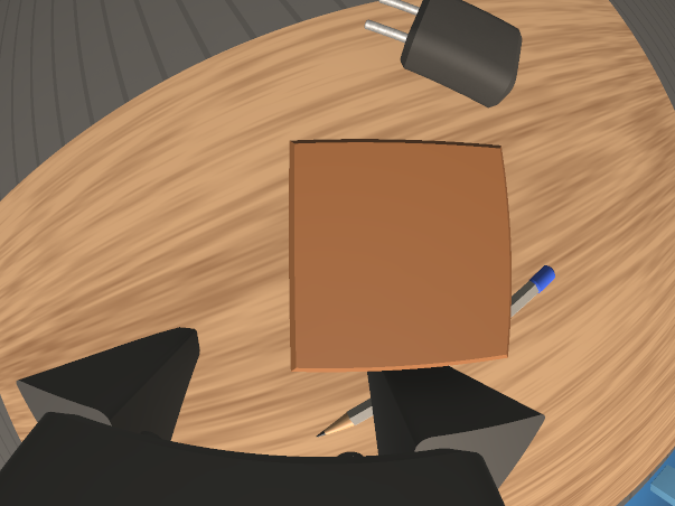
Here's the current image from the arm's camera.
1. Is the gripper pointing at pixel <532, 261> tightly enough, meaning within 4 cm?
no
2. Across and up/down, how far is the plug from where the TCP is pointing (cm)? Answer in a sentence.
Shift 6.5 cm to the right and 10.9 cm up.
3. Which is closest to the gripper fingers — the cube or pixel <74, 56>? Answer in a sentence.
Go with the cube.
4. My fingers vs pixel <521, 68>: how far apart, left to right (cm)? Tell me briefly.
About 11.3 cm to the right.
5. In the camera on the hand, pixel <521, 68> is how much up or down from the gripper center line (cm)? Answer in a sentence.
That's 11.4 cm up, gripper frame.
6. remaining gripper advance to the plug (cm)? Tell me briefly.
Still 1.8 cm.
